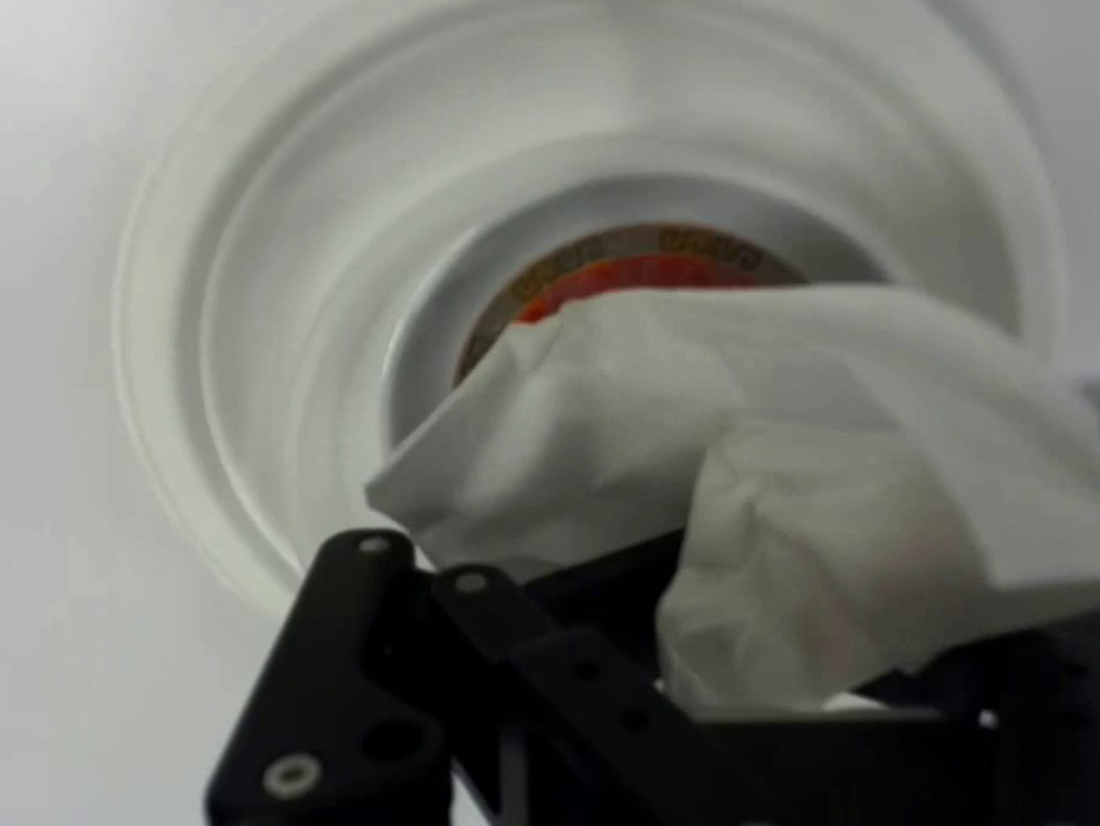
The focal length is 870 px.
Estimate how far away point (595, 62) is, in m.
0.130
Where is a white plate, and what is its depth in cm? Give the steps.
Location: (774, 89)
Edges: (116, 369), (991, 75)
Apparent size = sqrt((991 - 116)^2 + (369 - 75)^2) = 923 px
Actual size ≈ 15.0 cm
Distance = focal length * actual size / apparent size = 870 * 15.0 / 923 = 14.1 cm
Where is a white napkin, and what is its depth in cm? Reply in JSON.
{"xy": [822, 423], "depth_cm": 13.3}
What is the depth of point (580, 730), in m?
0.081
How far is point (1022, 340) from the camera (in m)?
0.153
